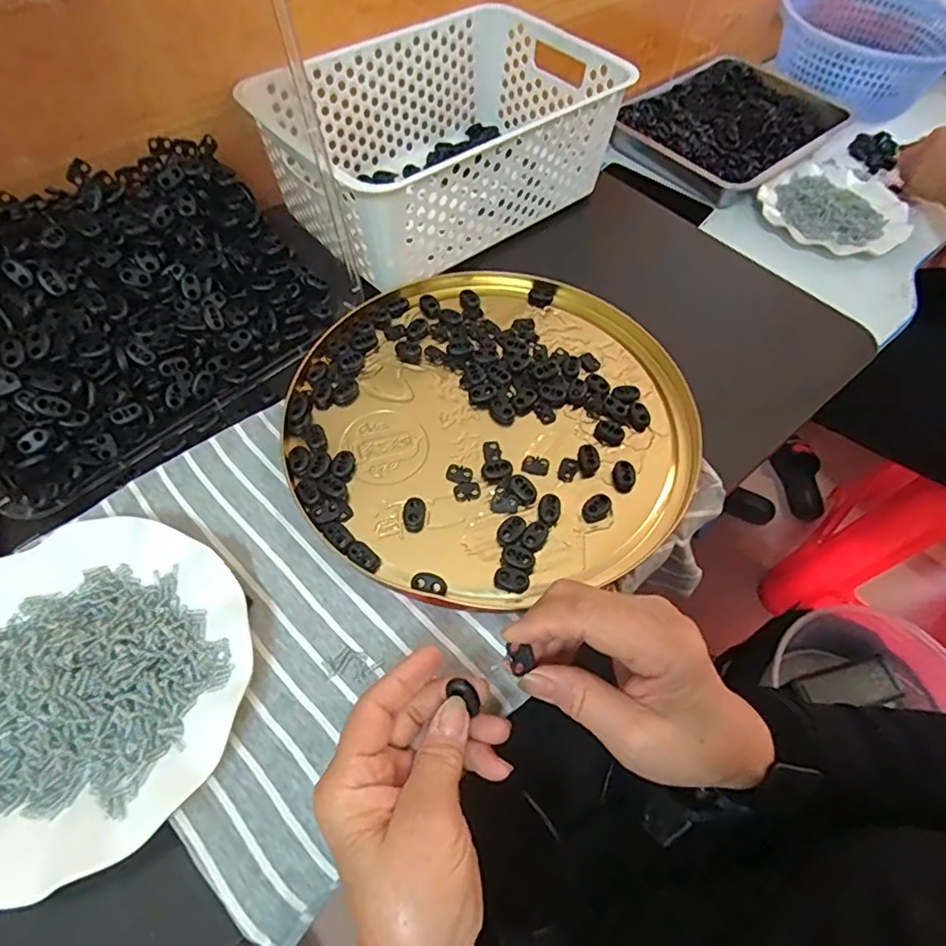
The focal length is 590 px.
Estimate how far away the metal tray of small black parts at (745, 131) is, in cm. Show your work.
Edge pixels: (611, 148), (850, 116)
Real span ~ 34.7 cm
Span in the image = sqrt((850 - 611)**2 + (148 - 116)**2) = 241 px
Depth = focal length * real span / span in the image = 590 * 34.7 / 241 = 85.0 cm
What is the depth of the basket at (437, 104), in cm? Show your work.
Edge pixels: (284, 196), (638, 71)
Real span ~ 34.8 cm
Span in the image = sqrt((638 - 284)**2 + (196 - 71)**2) = 375 px
Depth = focal length * real span / span in the image = 590 * 34.8 / 375 = 54.8 cm
